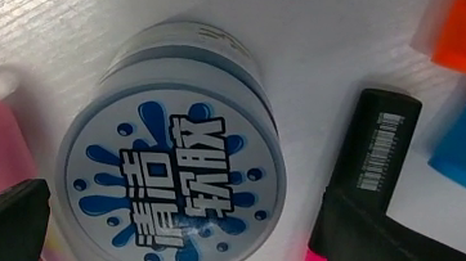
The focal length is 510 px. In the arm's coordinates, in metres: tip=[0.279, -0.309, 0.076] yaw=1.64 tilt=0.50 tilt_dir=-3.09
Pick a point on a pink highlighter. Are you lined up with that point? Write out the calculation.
Pink highlighter: at (384, 121)
Going straight down, the gripper lands at: (181, 196)
Gap right in the image ≈ 0.075 m
Gap up in the image ≈ 0.007 m
Image right, in the arm's axes = (cos(yaw), sin(yaw)) = (cos(1.64), sin(1.64)) = (-0.069, 0.998)
Image up, in the arm's axes = (-sin(yaw), cos(yaw)) = (-0.998, -0.069)
Move = gap right * image right + gap up * image up = 0.075 * (-0.069, 0.998) + 0.007 * (-0.998, -0.069) = (-0.012, 0.074) m
New position = tip + move = (0.279, -0.309) + (-0.012, 0.074) = (0.267, -0.235) m
Distance to move = sqrt((-0.012)^2 + 0.074^2) = 0.075 m
Lined up (within 0.02 m)? 0.075 >= 0.02, so no
